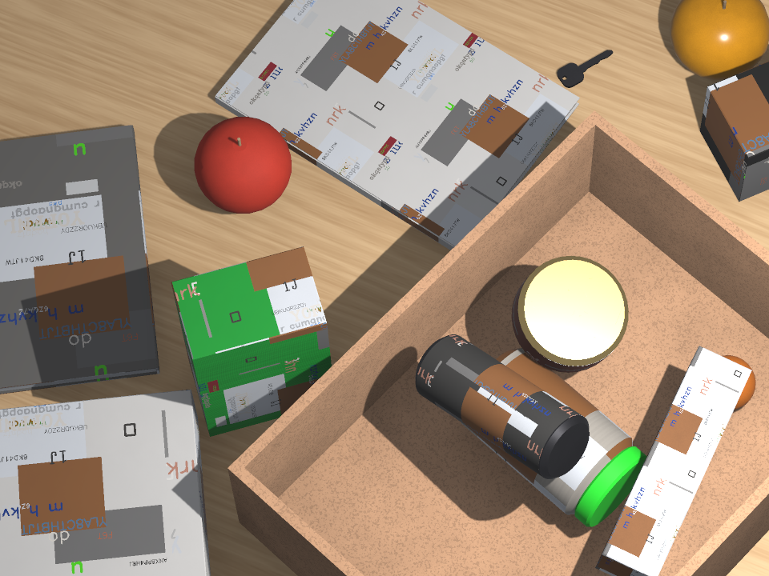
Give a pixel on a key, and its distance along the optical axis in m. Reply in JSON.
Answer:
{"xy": [577, 71], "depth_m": 2.322}

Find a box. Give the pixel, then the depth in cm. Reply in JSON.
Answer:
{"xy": [674, 466], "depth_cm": 208.3}

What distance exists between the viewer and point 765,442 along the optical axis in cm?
218.7

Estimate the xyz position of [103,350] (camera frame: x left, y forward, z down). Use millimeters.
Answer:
(220, 2221, 49)

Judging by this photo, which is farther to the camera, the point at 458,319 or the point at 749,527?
the point at 458,319

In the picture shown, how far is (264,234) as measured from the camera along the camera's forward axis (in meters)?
2.272

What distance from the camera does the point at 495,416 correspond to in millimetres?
2061

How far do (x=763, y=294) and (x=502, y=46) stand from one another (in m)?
0.329

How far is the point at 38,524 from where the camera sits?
211.2 cm

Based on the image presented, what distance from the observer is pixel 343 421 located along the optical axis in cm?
217.6

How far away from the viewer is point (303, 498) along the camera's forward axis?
2177 mm

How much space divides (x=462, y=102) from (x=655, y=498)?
405mm

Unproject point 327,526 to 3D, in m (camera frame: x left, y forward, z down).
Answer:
(0.044, 2.167, 0.183)

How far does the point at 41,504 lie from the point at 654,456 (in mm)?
458

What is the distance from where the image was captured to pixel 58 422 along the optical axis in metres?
2.145

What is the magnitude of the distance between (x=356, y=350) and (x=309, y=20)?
1.185 ft

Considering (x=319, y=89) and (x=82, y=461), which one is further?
(x=319, y=89)

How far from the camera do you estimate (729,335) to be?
7.295ft
